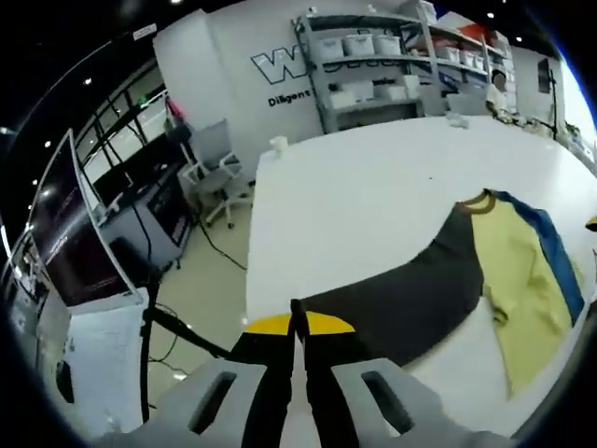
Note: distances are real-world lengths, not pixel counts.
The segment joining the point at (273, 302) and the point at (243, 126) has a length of 236 cm.
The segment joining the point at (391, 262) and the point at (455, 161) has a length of 46 cm.
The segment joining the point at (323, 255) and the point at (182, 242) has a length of 193 cm.
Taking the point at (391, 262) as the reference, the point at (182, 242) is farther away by 148 cm.
